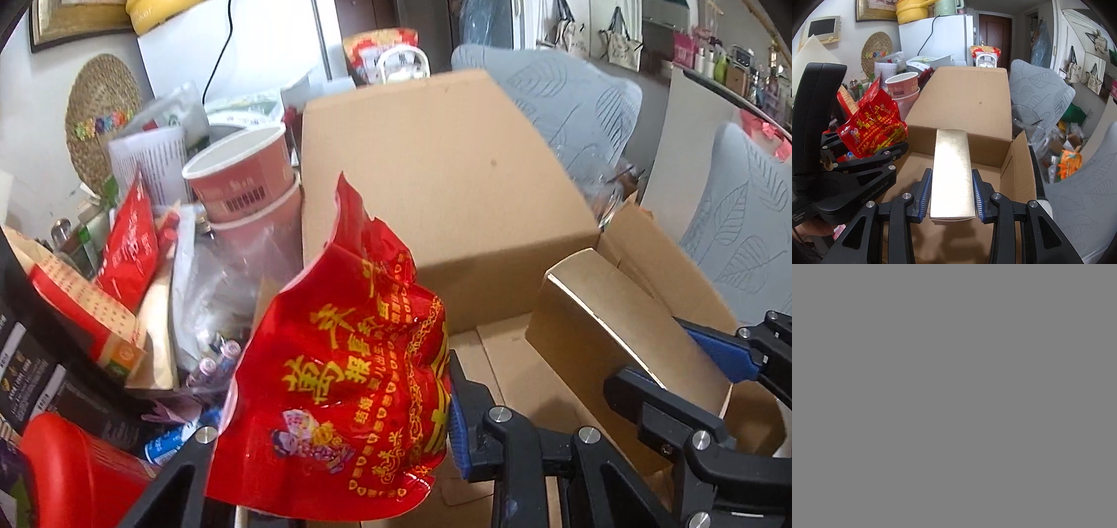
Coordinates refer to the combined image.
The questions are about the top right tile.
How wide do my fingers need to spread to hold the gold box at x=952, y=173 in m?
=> 0.03 metres.
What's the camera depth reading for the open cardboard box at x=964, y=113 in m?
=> 0.25 metres.
